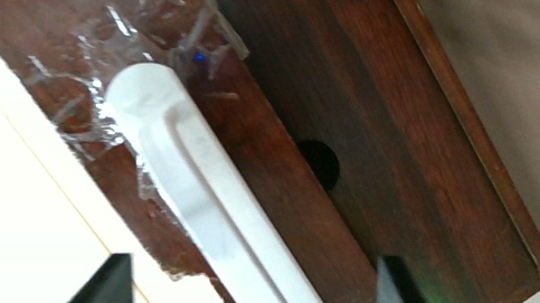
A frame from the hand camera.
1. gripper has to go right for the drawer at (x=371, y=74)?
yes
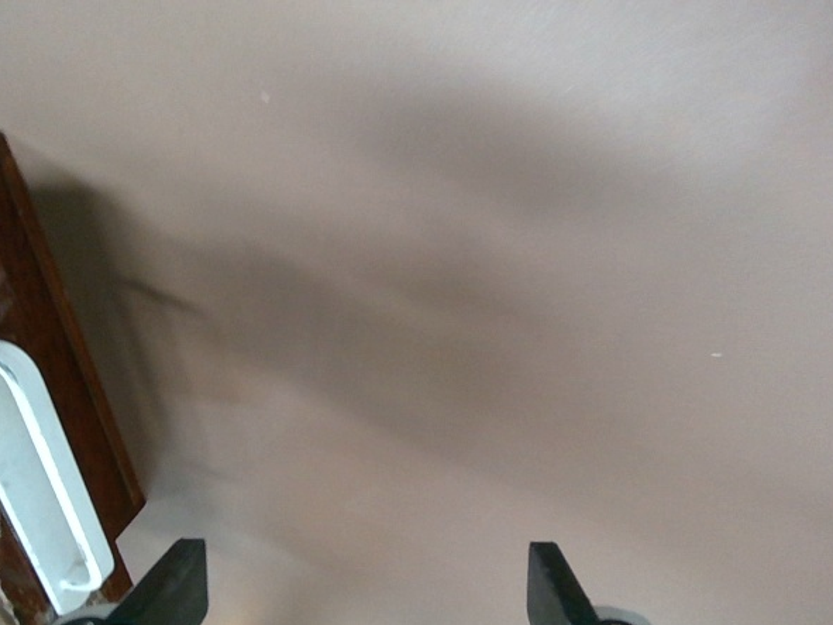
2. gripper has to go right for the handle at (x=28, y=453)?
no
